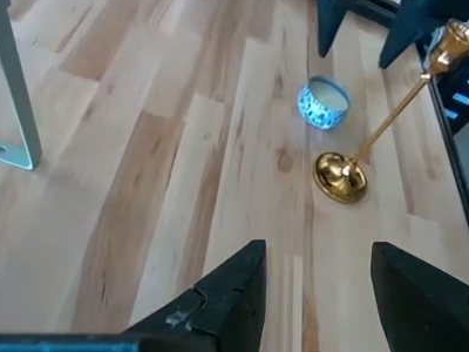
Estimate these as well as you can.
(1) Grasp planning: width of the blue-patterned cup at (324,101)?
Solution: 5.8 centimetres
